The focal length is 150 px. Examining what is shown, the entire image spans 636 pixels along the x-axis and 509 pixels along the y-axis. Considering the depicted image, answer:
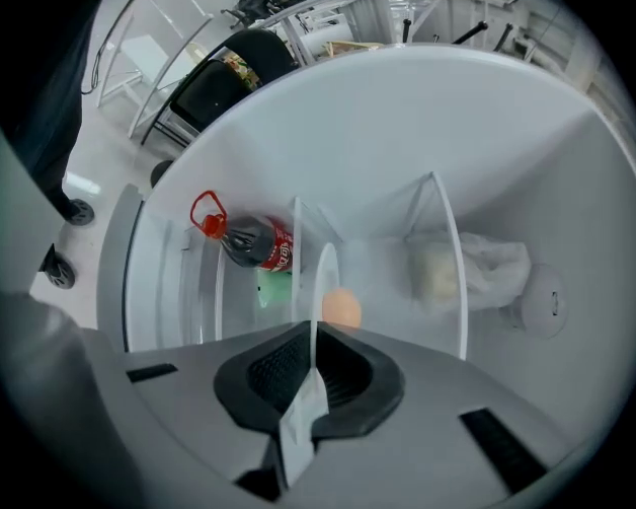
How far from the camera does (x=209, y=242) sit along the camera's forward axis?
0.880 ft

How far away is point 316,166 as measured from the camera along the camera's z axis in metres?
0.173

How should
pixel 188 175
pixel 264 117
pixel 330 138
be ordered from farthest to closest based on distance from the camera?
pixel 188 175 → pixel 330 138 → pixel 264 117

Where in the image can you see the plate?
[322,288]

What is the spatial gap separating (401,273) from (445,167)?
1.049 feet

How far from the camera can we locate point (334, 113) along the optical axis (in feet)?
0.342

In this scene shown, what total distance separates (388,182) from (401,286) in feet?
1.051

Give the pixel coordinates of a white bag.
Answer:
(472,268)

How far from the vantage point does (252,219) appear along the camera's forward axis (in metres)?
0.263

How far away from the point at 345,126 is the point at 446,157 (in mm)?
132

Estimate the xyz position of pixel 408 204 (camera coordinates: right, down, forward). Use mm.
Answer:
(167, -92, 250)

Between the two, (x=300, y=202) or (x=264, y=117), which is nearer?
(x=264, y=117)

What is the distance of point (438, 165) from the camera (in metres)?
0.150

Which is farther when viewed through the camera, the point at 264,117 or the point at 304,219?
the point at 304,219

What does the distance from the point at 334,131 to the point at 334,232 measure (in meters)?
0.279

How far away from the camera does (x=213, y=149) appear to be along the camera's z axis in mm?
132

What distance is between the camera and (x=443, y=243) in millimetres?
282

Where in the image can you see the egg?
(340, 308)

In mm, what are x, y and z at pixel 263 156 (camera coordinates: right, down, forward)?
(-63, -112, 153)

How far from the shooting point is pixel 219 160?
14.9 cm
